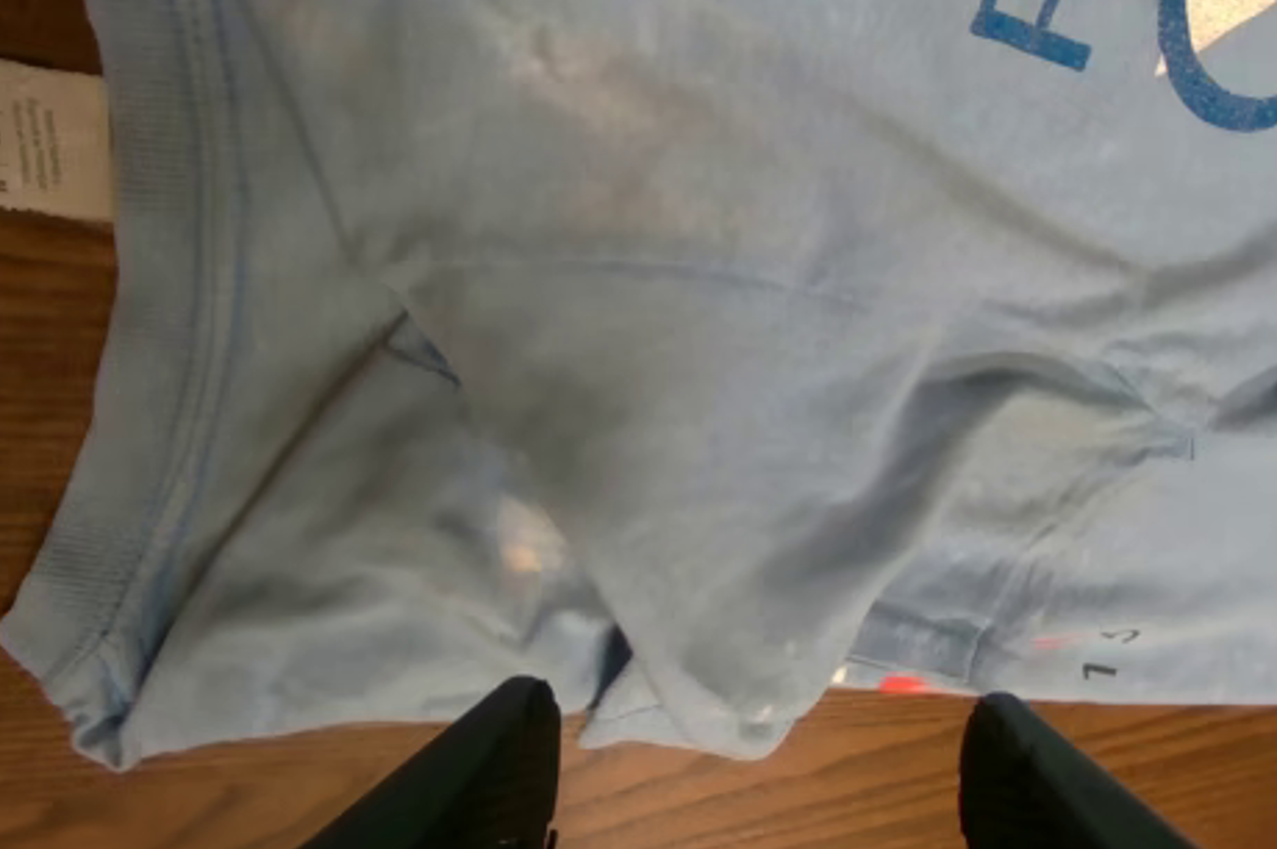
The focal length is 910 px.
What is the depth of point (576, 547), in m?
0.213
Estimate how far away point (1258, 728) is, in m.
0.337
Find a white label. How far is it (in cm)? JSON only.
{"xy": [34, 134], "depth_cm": 16.2}
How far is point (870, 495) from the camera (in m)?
0.221
